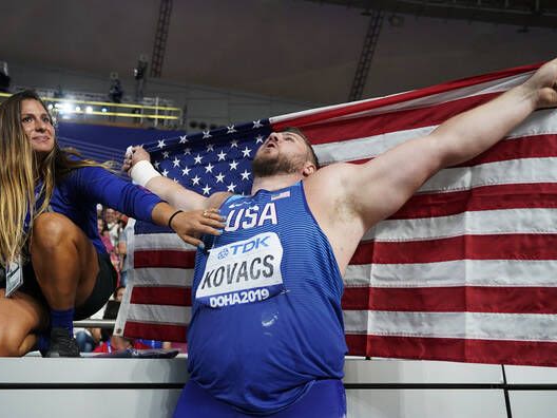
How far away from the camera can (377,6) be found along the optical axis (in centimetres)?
1223

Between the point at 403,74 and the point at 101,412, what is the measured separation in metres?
12.4

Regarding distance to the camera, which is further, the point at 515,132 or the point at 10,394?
the point at 515,132

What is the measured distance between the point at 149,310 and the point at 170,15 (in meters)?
10.9

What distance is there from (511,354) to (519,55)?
12340mm

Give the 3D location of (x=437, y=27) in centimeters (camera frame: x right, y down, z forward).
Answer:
(348, -397, 1282)

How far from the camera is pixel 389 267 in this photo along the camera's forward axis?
231 centimetres

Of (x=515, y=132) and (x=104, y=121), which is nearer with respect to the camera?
(x=515, y=132)

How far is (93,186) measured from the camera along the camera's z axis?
2.25m

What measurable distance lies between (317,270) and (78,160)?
1212 millimetres

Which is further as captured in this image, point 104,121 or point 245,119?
point 245,119

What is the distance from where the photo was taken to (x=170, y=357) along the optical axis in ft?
6.92

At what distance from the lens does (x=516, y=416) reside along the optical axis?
208 cm

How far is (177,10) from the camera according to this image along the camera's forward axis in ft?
40.6

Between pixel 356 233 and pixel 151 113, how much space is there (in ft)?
30.3

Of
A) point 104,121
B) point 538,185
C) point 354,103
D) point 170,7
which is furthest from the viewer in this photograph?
point 170,7

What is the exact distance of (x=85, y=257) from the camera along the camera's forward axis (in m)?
2.24

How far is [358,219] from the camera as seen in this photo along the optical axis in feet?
6.67

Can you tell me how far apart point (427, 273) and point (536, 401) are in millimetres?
583

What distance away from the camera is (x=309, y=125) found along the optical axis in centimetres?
270

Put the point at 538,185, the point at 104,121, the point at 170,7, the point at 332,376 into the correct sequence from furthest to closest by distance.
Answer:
the point at 170,7 > the point at 104,121 > the point at 538,185 > the point at 332,376

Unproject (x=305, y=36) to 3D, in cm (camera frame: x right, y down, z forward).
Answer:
(59, -379, 1276)

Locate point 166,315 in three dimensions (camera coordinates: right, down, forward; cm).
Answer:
(-52, 49, 268)
